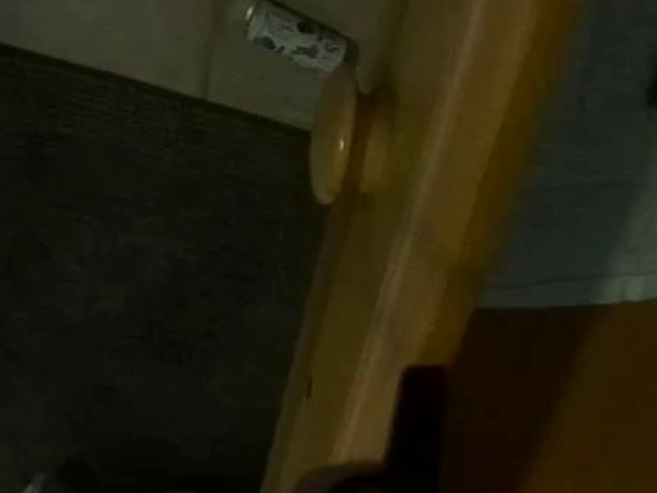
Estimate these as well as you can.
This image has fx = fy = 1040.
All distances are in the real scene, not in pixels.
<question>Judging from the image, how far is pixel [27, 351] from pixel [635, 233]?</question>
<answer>95.0 cm.</answer>
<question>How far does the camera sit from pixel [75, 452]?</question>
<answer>133.7 cm.</answer>
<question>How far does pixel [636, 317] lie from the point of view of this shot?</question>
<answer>47.4 cm.</answer>
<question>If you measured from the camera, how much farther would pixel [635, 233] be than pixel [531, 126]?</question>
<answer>18.4 cm.</answer>
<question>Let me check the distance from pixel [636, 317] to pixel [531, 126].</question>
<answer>24.9 cm.</answer>
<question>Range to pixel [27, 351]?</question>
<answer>125.2 cm.</answer>
